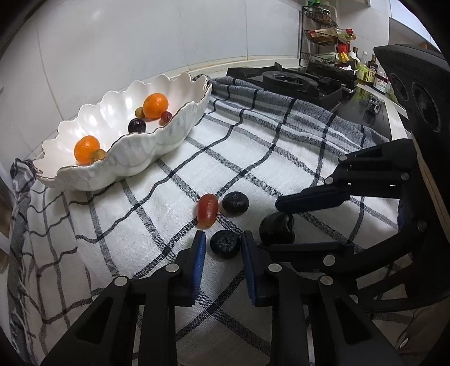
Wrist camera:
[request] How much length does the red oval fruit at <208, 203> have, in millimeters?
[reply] 29 millimeters
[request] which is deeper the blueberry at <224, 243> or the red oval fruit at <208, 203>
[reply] the red oval fruit
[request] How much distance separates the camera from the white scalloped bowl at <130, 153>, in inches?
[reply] 5.0 inches
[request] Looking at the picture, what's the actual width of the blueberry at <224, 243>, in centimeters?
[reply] 2.2 centimeters
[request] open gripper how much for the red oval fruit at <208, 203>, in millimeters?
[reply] 18 millimeters
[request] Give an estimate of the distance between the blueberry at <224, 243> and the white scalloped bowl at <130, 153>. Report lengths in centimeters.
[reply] 10.3 centimeters
